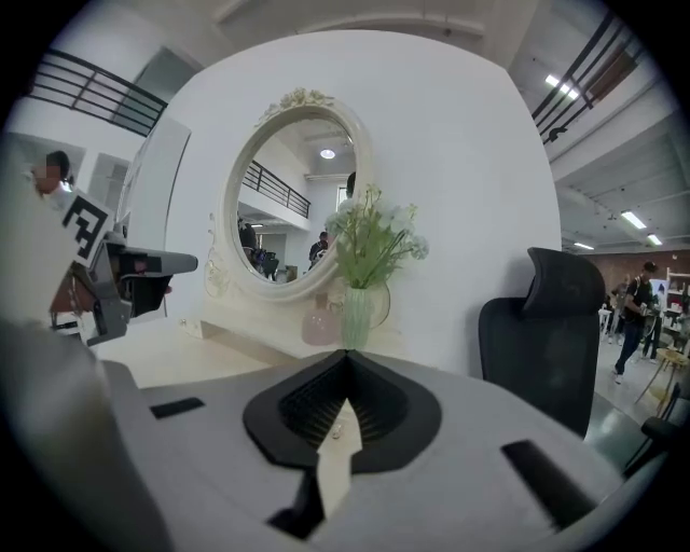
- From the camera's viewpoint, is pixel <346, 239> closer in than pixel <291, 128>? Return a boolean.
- True
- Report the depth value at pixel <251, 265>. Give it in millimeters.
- 483 millimetres.
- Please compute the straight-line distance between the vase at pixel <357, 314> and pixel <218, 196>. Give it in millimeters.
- 629 millimetres.
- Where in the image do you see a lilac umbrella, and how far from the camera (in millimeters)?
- Not found.
